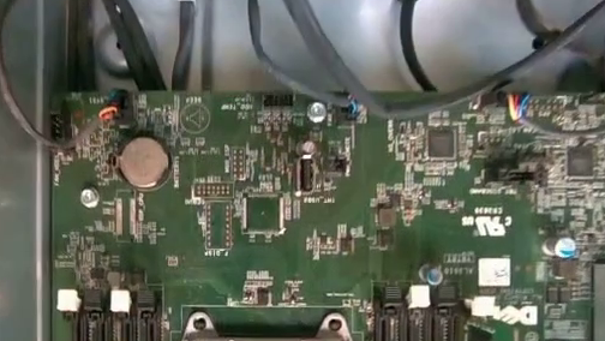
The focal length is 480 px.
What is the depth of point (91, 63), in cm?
21.3
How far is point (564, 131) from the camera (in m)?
0.193
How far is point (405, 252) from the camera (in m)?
0.197
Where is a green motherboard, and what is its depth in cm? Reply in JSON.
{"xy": [450, 229], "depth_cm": 19.7}
